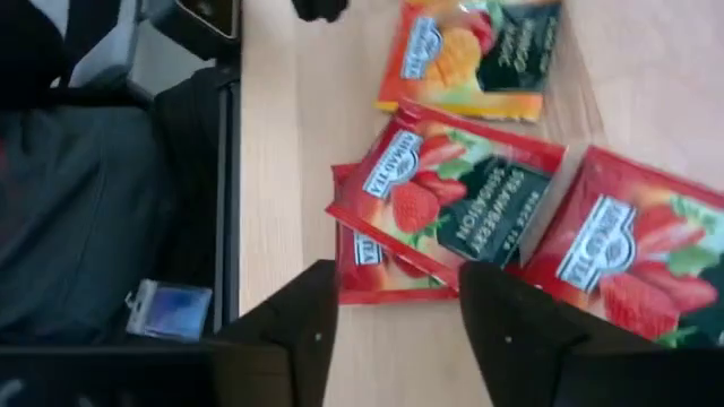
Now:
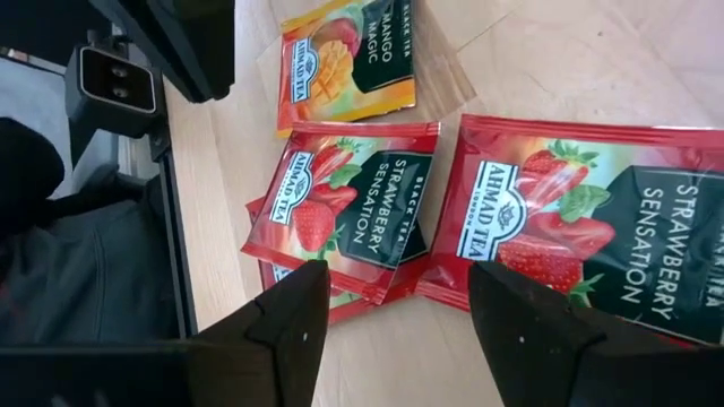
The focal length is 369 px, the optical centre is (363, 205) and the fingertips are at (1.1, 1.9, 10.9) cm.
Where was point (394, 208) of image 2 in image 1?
[504, 215]
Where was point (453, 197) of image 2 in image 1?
[562, 221]
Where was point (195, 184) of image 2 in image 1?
[263, 125]
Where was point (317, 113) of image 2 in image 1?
[427, 96]
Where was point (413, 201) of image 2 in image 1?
[525, 214]
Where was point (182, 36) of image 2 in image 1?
out of view
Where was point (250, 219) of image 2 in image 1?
[335, 182]
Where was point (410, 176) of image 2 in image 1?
[525, 189]
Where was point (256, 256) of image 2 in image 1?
[340, 219]
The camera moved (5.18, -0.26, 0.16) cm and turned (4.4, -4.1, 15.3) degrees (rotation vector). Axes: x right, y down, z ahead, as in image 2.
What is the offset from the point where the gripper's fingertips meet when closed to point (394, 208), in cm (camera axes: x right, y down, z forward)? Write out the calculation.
Same point in image 1: (504, 215)
Lens distortion: small
With the camera's turn undone = (504, 215) rotated by (-4.4, 4.1, -15.3) degrees = (536, 201)
Shift in x = 536 - 394 = 142 px
Pixels from centre = 536 - 363 = 173 px
Depth = (focal length · move right - pixels from centre · move ahead) / shift = (369 · 5.18 - 173 · 0.16) / 142 = (1911.42 - 27.68) / 142 = 1883.74 / 142 = 13.3 cm
Right of the camera = (x - centre x) · depth / focal length = (394 - 363) · 13.3 / 369 = 1.1 cm
Down from the camera = (y - centre y) · depth / focal length = (208 - 205) · 13.3 / 369 = 0.1 cm
Offset = (right, down, depth) - fingertips = (1.1, 0.1, 13.3) - (1.1, 1.9, 10.9) = (0.0, -1.8, 2.4) cm
Between the fingers? no
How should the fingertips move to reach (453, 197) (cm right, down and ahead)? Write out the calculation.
Same point in image 1: (562, 221)
Lens distortion: small
With the camera's turn undone = (562, 221) rotated by (-4.4, 4.1, -15.3) degrees = (598, 191)
Shift in x = 598 - 453 = 145 px
Pixels from centre = 598 - 363 = 235 px
Depth = (focal length · move right - pixels from centre · move ahead) / shift = (369 · 5.18 - 235 · 0.16) / 145 = (1911.42 - 37.6) / 145 = 1873.82 / 145 = 12.9 cm
Right of the camera = (x - centre x) · depth / focal length = (453 - 363) · 12.9 / 369 = 3.1 cm
Down from the camera = (y - centre y) · depth / focal length = (197 - 205) · 12.9 / 369 = -0.3 cm
Offset = (right, down, depth) - fingertips = (3.1, -0.3, 12.9) - (1.1, 1.9, 10.9) = (2.0, -2.2, 2.0) cm
Between the fingers? no
